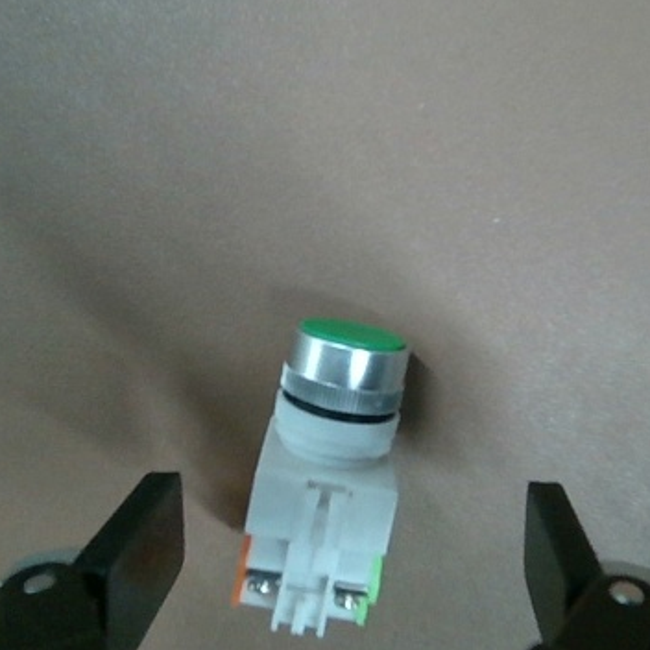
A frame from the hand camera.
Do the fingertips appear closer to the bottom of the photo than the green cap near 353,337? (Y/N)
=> Y
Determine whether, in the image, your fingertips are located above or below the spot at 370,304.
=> below
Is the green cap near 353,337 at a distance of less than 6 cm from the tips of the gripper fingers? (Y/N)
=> Y
